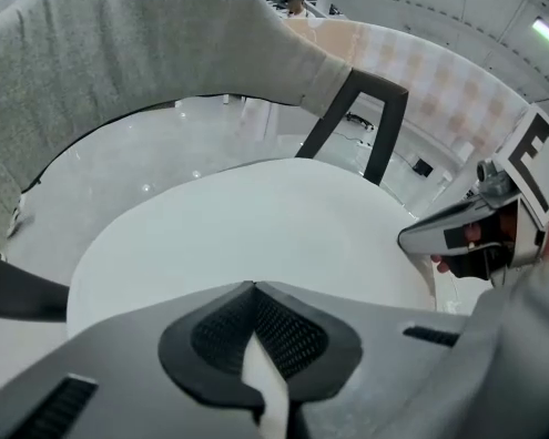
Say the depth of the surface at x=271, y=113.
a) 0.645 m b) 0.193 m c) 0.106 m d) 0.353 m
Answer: a)
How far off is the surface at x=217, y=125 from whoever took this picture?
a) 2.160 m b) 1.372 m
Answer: b)
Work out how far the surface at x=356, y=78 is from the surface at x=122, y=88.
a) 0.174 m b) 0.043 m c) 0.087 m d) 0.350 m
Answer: d)
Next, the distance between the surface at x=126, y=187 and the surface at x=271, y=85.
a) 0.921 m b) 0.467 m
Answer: a)
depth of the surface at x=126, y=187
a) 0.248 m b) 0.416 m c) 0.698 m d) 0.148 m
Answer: c)
